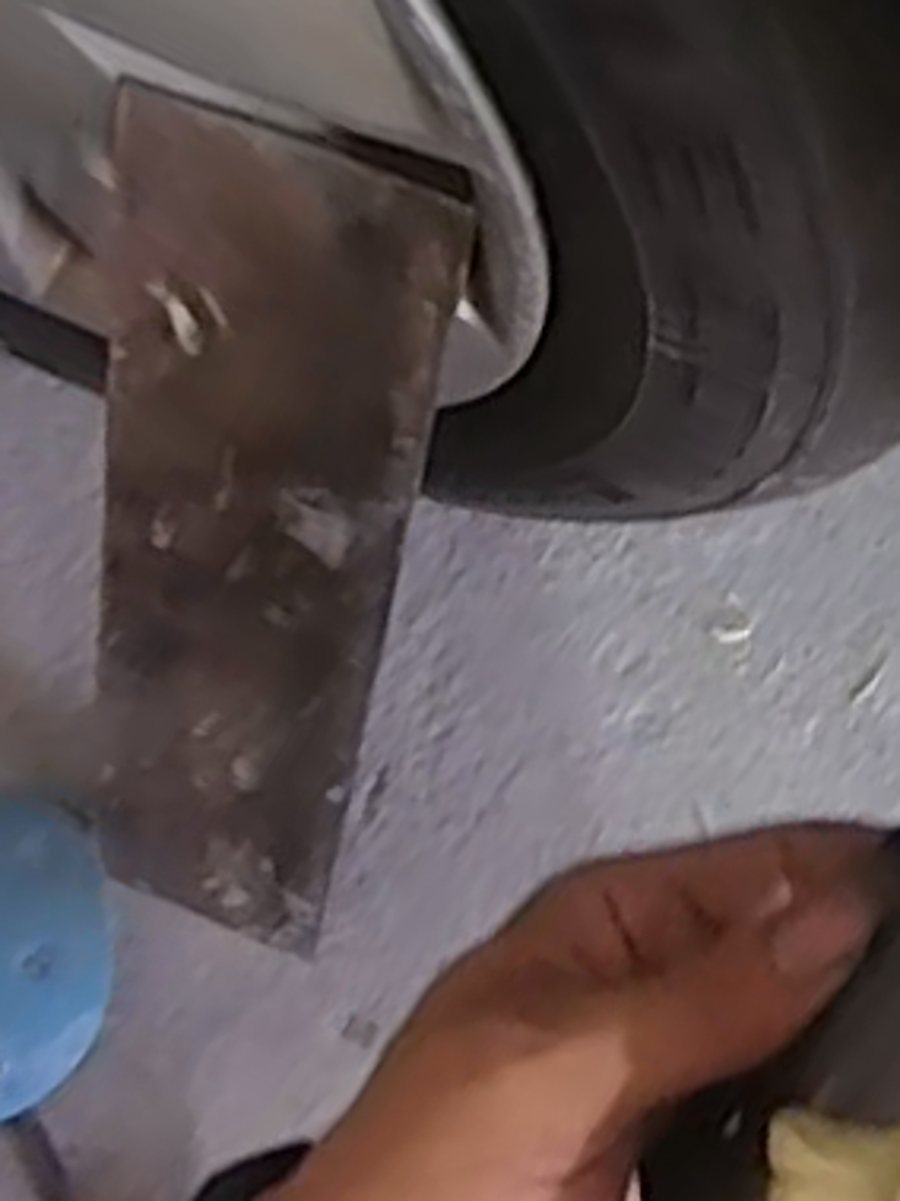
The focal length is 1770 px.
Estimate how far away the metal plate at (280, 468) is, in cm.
50.7
